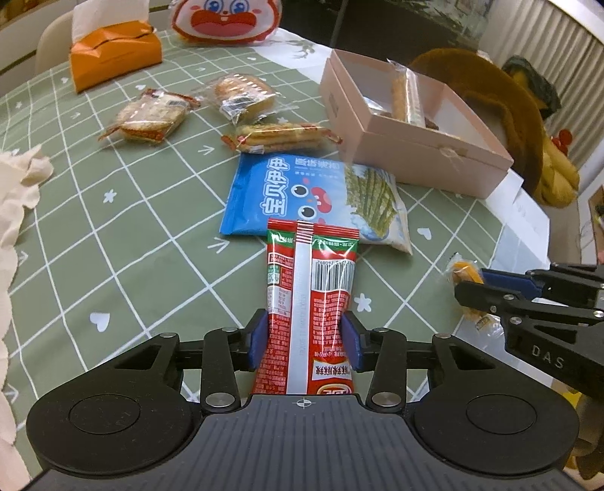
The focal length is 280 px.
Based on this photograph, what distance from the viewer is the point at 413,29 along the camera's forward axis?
4.751ft

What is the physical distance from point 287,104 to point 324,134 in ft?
0.34

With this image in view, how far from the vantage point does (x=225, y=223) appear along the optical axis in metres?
0.20

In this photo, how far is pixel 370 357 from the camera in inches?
3.78

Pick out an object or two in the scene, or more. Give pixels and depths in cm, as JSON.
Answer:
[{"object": "green checked tablecloth", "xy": [124, 241], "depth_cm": 17.7}, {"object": "blue seaweed snack bag", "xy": [286, 196], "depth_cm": 21.1}, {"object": "red sausage packet", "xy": [309, 298], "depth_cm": 16.5}]

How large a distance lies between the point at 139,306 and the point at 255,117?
0.676ft

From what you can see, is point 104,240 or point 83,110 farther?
point 83,110

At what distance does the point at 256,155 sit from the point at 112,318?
6.86 inches

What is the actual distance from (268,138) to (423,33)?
2055 millimetres

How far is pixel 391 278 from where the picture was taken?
0.682 feet

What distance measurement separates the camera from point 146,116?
229 mm

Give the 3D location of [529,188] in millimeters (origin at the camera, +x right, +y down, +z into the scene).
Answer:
(604, -161, 560)

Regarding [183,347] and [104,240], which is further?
[104,240]

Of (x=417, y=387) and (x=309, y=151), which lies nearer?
(x=417, y=387)

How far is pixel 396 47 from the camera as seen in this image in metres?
1.64

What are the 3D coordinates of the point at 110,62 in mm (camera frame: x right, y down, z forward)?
(-290, -282, 279)

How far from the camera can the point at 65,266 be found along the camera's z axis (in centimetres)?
15.5

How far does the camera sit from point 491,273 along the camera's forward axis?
0.18 meters
